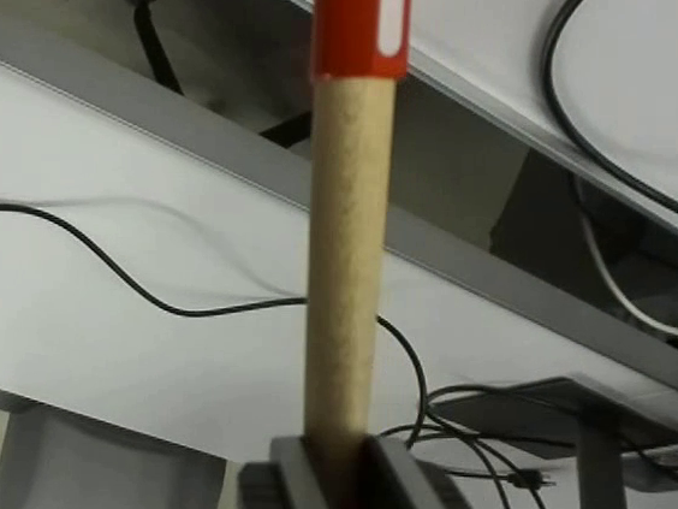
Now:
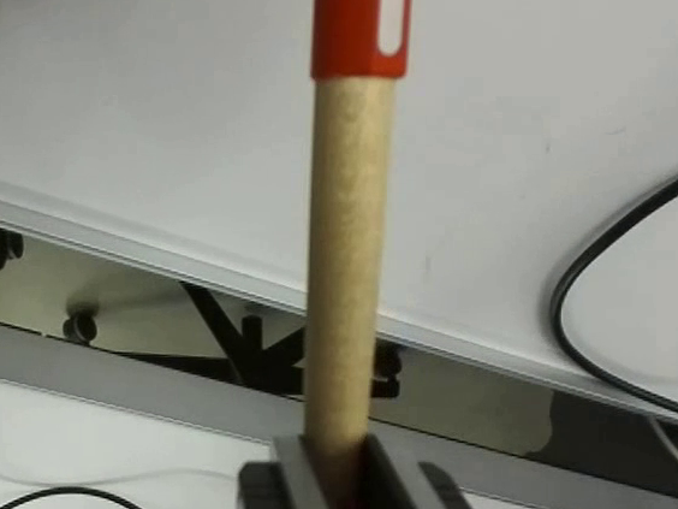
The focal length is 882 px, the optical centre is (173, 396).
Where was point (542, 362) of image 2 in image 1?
[523, 113]
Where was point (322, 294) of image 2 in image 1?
moved
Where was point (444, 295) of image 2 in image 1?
[445, 7]
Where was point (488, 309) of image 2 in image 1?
[483, 36]
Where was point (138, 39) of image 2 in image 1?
out of view
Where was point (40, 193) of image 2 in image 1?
out of view
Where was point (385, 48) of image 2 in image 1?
moved
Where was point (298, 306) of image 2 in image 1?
out of view
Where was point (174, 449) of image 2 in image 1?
[132, 170]
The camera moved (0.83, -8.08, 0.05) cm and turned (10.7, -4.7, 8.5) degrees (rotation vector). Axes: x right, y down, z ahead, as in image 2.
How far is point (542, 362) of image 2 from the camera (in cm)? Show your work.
In image 1: (523, 113)
Lens distortion: small
Corrected for the turn = (523, 113) rotated by (-10.7, 4.7, -8.5) degrees = (557, 227)
Disparity in y = 227 - 362 = -135 px
Pixels from centre = 227 - 396 = -169 px
Depth = (focal length * move down - pixels from centre * move ahead) / disparity = (882 * (-8.08) - (-169) * 0.05) / (-135) = (-7126.56 - (-8.45)) / (-135) = -7118.11 / (-135) = 52.7 cm
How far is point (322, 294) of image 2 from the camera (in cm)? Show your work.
In image 1: it moved, so can't triangulate
Estimated depth ~ 15.2 cm
